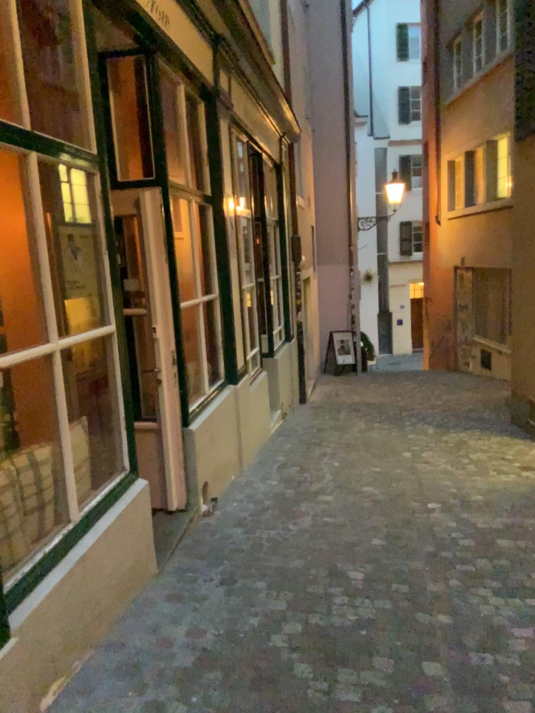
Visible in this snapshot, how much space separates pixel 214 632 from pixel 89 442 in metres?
1.00

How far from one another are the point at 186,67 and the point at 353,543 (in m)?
3.34

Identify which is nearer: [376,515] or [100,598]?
[100,598]

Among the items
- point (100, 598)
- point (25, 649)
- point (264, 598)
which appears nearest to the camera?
point (25, 649)

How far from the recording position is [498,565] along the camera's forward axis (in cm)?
317

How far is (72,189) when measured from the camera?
2574mm

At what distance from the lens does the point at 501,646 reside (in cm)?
240

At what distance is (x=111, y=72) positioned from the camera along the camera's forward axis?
2936mm

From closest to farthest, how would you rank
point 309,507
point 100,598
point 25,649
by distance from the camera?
point 25,649, point 100,598, point 309,507

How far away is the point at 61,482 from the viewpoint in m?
2.37

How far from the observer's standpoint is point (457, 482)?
182 inches

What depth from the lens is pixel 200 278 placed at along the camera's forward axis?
14.7 feet

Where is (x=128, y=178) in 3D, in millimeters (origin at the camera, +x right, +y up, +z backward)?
(-771, 952, -3281)

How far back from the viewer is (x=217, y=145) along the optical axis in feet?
15.9

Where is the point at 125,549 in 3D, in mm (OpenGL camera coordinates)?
(-659, -936, -2748)

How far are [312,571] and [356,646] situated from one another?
0.71m

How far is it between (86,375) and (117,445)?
44cm

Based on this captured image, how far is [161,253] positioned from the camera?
363 centimetres

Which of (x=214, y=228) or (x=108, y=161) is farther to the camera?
(x=214, y=228)

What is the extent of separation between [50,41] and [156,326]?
1627 millimetres

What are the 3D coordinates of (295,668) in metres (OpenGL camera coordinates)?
(0.11, -1.22, -2.24)

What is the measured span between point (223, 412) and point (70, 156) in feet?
8.15
